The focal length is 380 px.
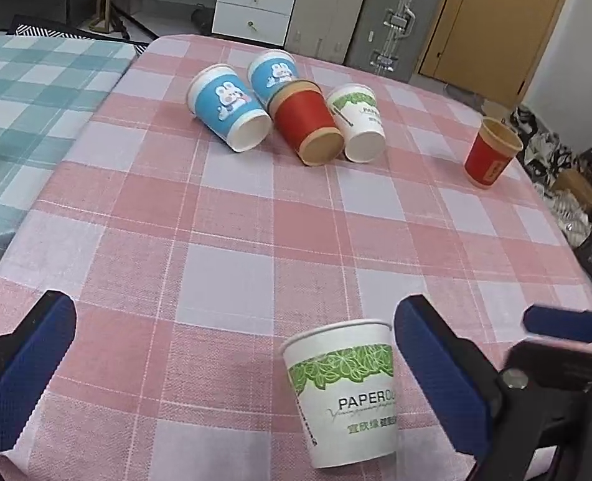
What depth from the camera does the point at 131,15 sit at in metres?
1.784

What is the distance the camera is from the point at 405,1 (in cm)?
147.1

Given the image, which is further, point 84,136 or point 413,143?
point 413,143

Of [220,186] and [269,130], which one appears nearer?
[220,186]

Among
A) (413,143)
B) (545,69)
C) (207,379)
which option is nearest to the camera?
(207,379)

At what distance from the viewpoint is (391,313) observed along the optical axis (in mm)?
335

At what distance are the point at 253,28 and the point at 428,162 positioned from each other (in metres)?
1.432

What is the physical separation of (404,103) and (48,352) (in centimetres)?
69.7

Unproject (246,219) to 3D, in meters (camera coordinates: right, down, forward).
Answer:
(-0.046, -0.020, 0.360)

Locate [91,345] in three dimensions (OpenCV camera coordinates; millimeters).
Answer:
(-140, 79, 235)

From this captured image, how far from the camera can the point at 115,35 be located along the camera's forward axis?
5.096ft

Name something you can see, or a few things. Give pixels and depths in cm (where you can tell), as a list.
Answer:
- green leaf band (343, 367)
- red cup (305, 122): 41.5 cm
- teal checked desk (19, 93): 51.9 cm

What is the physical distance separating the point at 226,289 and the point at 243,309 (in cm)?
2.2

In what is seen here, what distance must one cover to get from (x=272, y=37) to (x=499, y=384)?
1.860m

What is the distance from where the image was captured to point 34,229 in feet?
0.902

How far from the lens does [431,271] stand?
0.386 m

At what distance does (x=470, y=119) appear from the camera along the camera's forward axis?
2.363ft

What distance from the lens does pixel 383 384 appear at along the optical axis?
8.56 inches
